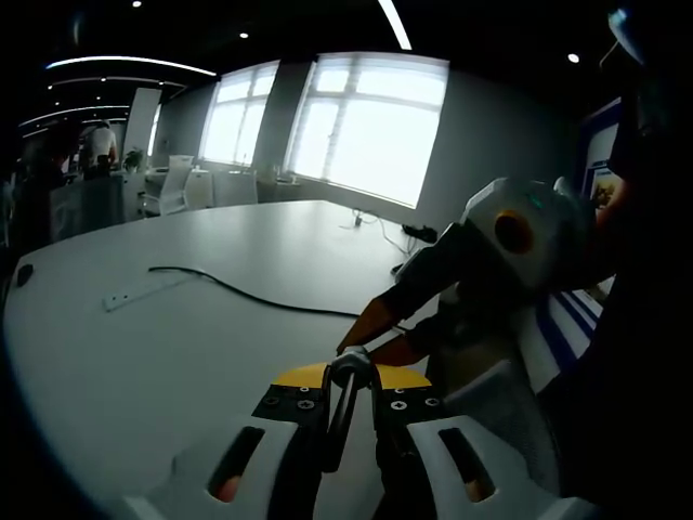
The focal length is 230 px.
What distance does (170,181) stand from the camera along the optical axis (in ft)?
5.797

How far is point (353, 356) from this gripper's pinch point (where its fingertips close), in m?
0.008

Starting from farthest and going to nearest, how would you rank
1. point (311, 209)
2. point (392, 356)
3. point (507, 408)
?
point (311, 209) > point (507, 408) > point (392, 356)

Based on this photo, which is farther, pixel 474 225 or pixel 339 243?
pixel 339 243

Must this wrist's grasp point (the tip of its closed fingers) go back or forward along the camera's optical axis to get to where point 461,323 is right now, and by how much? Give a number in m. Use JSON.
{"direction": "forward", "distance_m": 0.023}

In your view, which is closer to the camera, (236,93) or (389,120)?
(389,120)

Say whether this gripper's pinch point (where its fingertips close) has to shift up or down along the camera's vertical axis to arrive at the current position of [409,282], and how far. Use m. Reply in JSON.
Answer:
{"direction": "up", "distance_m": 0.044}

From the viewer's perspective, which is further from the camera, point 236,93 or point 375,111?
point 236,93

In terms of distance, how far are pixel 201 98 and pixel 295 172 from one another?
3576mm

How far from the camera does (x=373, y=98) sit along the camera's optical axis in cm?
210.8

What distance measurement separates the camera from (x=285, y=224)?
3.611ft

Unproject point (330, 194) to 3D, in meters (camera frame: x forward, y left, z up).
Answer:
(2.554, 0.230, 0.783)

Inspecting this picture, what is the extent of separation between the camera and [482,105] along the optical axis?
5.124 ft

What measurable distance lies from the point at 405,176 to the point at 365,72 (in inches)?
57.66

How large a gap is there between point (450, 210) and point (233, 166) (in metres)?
3.318

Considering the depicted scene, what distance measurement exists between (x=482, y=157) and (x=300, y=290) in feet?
6.797

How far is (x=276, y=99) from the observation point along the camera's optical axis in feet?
8.561

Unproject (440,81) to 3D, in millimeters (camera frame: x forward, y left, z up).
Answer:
(1735, -954, 1927)

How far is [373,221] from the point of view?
5.656 feet

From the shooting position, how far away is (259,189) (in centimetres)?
225.2

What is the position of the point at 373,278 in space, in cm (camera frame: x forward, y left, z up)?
(75.4, -7.4, -5.5)

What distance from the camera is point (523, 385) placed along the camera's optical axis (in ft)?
0.617

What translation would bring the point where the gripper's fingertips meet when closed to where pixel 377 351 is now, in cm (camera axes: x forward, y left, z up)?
(2.7, -1.4, 0.0)

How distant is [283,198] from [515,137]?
2.598 metres

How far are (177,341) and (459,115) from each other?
98.78 inches

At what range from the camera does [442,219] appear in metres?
2.069

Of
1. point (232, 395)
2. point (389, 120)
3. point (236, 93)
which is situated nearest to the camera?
point (232, 395)
